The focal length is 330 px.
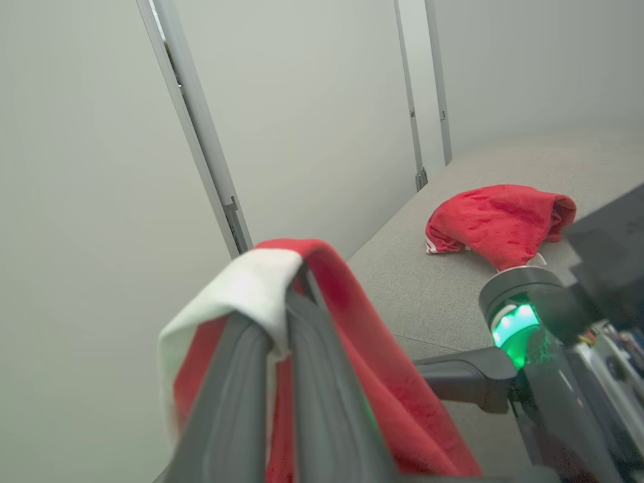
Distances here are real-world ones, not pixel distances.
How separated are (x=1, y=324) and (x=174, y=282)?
27.3 cm

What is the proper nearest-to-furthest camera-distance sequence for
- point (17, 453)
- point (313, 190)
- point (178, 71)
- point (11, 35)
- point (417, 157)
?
point (11, 35), point (17, 453), point (178, 71), point (313, 190), point (417, 157)

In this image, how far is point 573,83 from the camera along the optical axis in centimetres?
108.9

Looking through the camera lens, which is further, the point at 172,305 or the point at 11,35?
the point at 172,305

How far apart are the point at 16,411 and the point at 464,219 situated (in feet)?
2.38

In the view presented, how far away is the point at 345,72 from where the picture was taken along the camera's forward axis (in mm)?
1044

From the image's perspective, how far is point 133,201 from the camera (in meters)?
0.55

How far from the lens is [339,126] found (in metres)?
1.04

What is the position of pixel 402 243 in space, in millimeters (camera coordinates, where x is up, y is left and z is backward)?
(-4, -152, -634)

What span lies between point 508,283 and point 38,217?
0.58 metres

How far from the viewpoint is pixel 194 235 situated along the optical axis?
65.6 cm

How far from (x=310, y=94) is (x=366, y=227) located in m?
0.52

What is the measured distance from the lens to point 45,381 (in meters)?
0.45

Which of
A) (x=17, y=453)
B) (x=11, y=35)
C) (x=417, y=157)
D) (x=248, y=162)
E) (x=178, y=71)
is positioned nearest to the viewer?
(x=11, y=35)

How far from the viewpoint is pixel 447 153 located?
1503 millimetres

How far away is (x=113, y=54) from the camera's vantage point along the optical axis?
49.9 cm

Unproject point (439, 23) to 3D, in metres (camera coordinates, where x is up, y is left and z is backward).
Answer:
(0.830, -0.446, -1.239)

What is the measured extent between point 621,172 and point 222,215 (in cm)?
81.0

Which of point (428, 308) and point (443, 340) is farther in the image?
point (428, 308)

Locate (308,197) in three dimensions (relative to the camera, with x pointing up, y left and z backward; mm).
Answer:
(129, 37, -950)

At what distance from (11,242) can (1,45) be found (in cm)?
27.8

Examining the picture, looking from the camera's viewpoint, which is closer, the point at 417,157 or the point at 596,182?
the point at 596,182

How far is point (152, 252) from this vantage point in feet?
1.91
